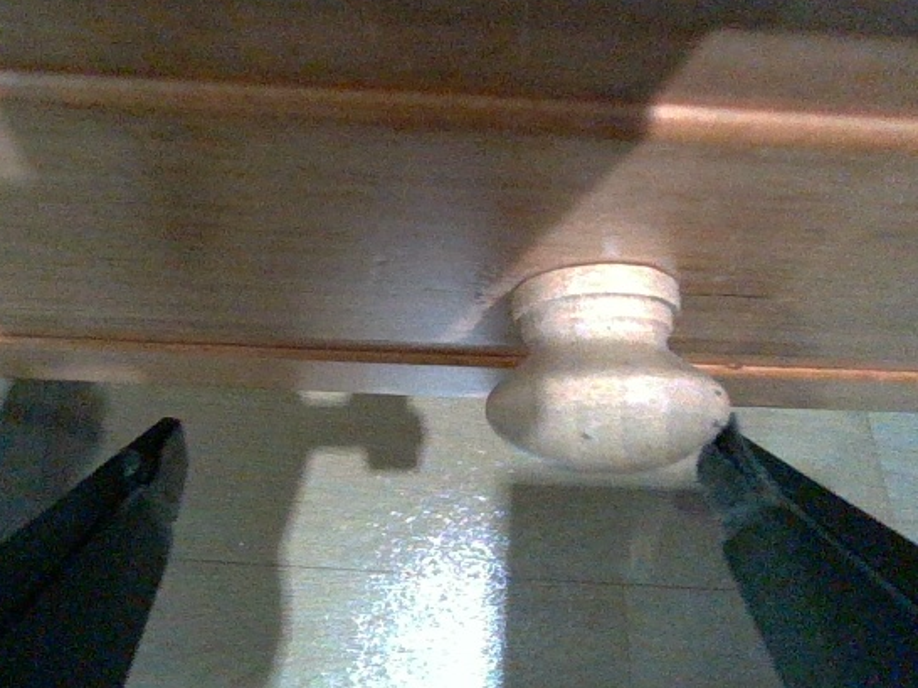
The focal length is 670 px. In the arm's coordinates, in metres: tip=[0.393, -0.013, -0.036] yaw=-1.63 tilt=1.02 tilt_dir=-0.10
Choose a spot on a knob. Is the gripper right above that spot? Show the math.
Knob: at (607, 370)
Going straight down, the gripper lands at: (339, 615)
Error right in the image ≈ 0.017 m
Error up in the image ≈ 0.003 m
Image right, in the arm's axes = (cos(yaw), sin(yaw)) = (cos(-1.63), sin(-1.63)) = (-0.059, -0.998)
Image up, in the arm's axes = (-sin(yaw), cos(yaw)) = (0.998, -0.059)
Move = error right × image right + error up × image up = 0.017 × (-0.059, -0.998) + 0.003 × (0.998, -0.059) = (0.002, -0.017) m
Target = tip + move = (0.393, -0.013) + (0.002, -0.017) = (0.395, -0.030) m
Length of the move = √(0.002² + (-0.017)²) = 0.017 m
Lined up (within 0.02 m)? 0.017 < 0.02, so yes
